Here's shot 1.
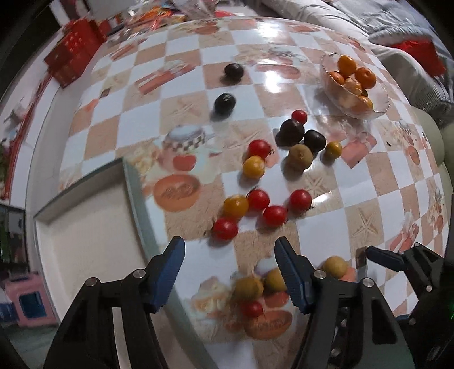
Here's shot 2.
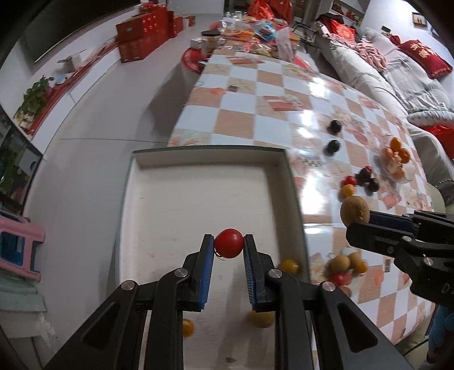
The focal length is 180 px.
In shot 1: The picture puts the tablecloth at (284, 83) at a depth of 21 centimeters.
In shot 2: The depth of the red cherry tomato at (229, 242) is 11 centimeters.
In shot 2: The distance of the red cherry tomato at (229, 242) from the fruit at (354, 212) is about 9 centimeters.
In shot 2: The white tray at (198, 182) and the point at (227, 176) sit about 4 centimeters from each other.
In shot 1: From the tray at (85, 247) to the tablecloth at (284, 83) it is 35 centimeters.
